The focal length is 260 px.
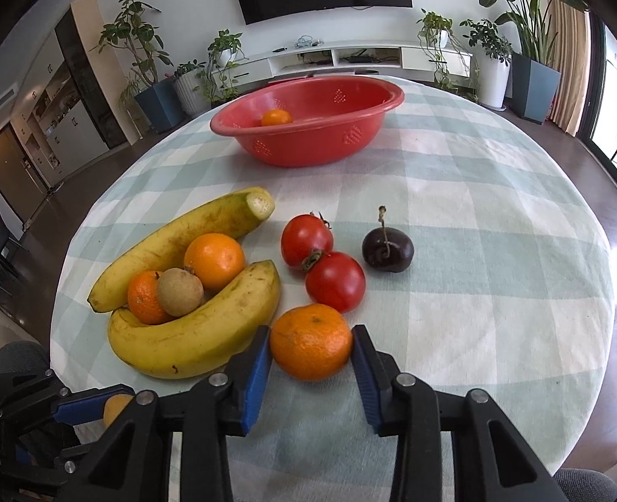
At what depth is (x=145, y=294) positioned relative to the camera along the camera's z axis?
0.128m

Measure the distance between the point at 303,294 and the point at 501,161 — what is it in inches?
9.49

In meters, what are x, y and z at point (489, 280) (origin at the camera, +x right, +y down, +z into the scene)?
(0.110, 0.016, 0.125)

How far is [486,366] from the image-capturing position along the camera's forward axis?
9.5 cm

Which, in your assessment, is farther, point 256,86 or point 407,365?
point 256,86

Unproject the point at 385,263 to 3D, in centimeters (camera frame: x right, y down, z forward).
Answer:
(4.1, 0.6, 13.3)

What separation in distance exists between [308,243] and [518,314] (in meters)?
0.133

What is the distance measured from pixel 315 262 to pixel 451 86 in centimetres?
193.5

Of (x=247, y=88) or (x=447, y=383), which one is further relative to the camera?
(x=247, y=88)

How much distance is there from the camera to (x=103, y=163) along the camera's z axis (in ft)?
7.308

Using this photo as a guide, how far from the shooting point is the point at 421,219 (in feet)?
0.538

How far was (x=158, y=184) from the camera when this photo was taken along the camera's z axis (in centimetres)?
28.1

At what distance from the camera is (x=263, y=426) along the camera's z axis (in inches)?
3.91

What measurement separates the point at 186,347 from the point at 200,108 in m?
2.379

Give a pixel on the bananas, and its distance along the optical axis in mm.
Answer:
(193, 336), 109 mm

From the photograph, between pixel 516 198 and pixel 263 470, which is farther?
pixel 516 198

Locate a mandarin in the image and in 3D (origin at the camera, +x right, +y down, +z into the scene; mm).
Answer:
(311, 341), at (1, 36, 96)

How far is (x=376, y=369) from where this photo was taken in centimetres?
8.0

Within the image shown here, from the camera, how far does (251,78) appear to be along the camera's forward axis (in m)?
1.650
